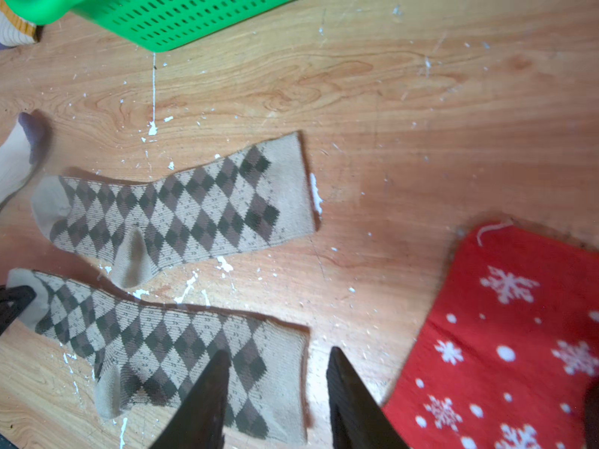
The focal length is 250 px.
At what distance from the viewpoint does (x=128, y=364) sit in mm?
221

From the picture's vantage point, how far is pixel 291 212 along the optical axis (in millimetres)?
180

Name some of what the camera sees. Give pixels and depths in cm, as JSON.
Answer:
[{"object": "red snowflake sock", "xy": [530, 330], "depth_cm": 14.0}]

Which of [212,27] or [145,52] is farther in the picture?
[145,52]

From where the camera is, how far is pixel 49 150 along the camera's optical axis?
282 mm

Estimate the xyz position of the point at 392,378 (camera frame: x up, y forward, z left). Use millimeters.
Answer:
(-88, 162, -56)

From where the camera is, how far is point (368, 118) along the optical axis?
17.4 cm

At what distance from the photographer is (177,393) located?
20.5 cm

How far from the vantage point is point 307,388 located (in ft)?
0.578

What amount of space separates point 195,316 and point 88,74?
0.939 feet

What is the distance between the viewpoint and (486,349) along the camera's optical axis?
0.144 m

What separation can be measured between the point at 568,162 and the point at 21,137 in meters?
0.517

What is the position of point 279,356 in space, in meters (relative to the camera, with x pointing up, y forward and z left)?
(-0.089, 0.183, 0.015)

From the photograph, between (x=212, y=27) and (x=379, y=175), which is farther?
(x=212, y=27)

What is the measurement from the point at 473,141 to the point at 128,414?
33.7 centimetres

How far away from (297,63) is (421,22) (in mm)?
84

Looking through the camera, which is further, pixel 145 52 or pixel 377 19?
pixel 145 52

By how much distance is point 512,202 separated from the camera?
0.489 ft
